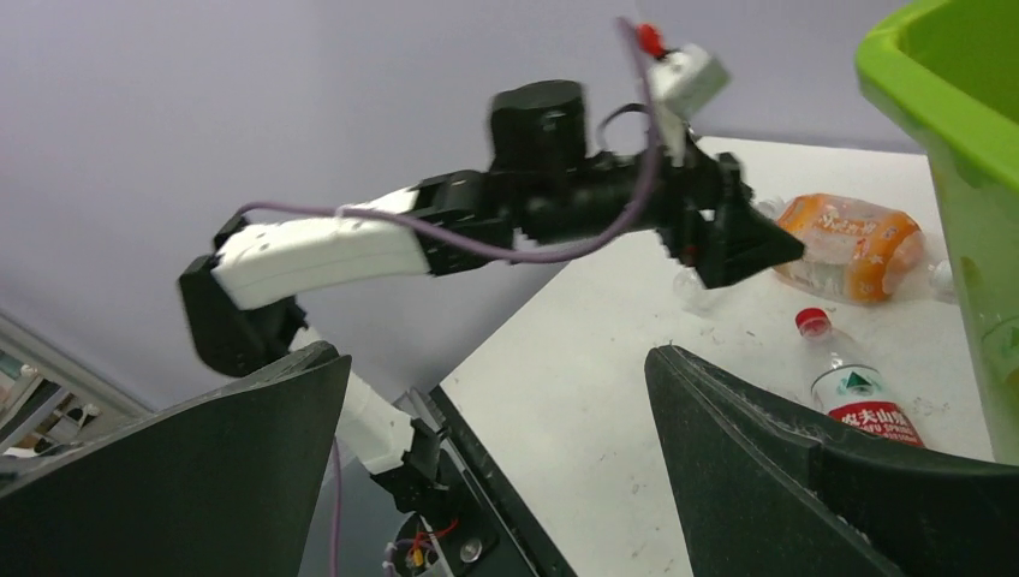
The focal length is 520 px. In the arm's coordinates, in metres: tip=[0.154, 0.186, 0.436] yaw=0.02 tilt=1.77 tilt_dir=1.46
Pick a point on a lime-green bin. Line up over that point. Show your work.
Lime-green bin: at (939, 54)
Where the gripper would land: below the picture
Gap right in the picture: about 0.216 m
Gap up in the picture: about 0.181 m
Picture right, in the arm's axes = (cos(yaw), sin(yaw)) = (cos(0.02), sin(0.02)) = (1.000, 0.020)
Picture up, in the arm's axes = (-sin(yaw), cos(yaw)) = (-0.020, 1.000)
Move = gap right * picture right + gap up * picture up = 0.216 * (1.000, 0.020) + 0.181 * (-0.020, 1.000) = (0.212, 0.185) m
Goal = tip + move = (0.154, 0.186) + (0.212, 0.185) = (0.366, 0.371) m
Length of the move = sqrt(0.212^2 + 0.185^2) = 0.281 m
Lined up before moving (within 0.02 m)? 0.281 >= 0.02, so no
